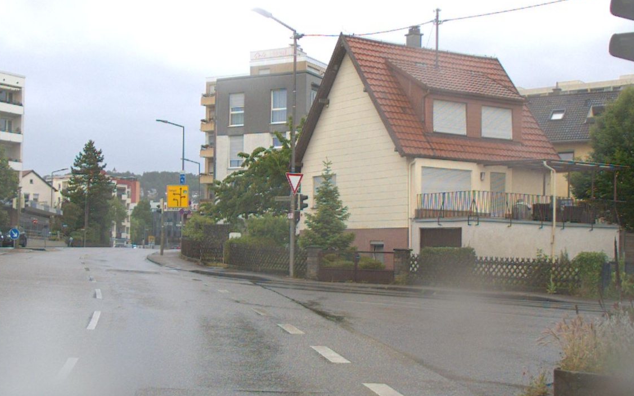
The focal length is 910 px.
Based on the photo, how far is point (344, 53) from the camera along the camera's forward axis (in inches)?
1456

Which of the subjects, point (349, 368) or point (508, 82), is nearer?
point (349, 368)

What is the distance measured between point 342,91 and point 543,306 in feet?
56.8

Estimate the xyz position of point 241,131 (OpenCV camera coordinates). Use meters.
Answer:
(-5.42, -4.54, 64.62)

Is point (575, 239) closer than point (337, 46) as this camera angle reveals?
Yes

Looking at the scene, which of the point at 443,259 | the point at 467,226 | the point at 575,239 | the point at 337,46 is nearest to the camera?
the point at 443,259

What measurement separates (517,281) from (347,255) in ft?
23.0

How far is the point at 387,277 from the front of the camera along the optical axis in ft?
98.2

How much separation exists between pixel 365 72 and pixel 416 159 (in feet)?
14.0

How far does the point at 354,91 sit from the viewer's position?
36.5 m

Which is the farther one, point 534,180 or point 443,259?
point 534,180

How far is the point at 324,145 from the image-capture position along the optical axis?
125ft

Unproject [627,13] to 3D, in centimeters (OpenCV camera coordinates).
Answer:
(211, -119, 645)

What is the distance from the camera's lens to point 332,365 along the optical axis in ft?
35.8

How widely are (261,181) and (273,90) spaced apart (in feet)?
72.3

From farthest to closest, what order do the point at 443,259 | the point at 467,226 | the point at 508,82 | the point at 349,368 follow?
1. the point at 508,82
2. the point at 467,226
3. the point at 443,259
4. the point at 349,368

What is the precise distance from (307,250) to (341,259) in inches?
73.3

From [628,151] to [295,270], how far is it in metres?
18.1

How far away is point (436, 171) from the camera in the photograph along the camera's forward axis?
34.0m

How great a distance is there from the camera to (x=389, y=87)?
117 feet

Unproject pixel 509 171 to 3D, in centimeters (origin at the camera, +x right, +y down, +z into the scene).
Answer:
(742, -97, 3599)

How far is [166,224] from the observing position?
62012 millimetres

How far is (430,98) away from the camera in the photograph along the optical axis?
34807 mm
